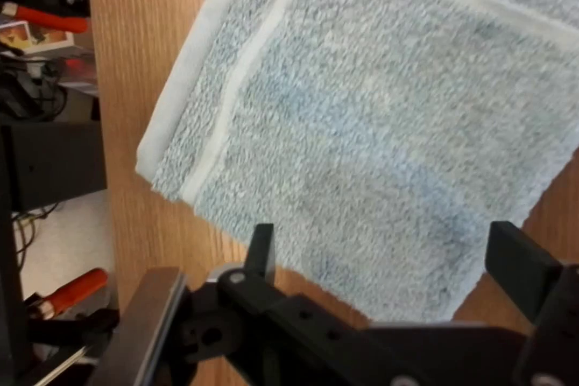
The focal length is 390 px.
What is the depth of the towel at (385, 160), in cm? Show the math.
Real size ~ 21.6 cm
Endpoints: (136, 160), (570, 160)
Apparent size = 570 - 136 = 434 px
Distance from the camera = focal length * real size / apparent size = 390 * 21.6 / 434 = 19.4 cm
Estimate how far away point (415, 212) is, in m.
0.195
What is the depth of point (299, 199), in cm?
20.8
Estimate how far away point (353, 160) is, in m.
0.199
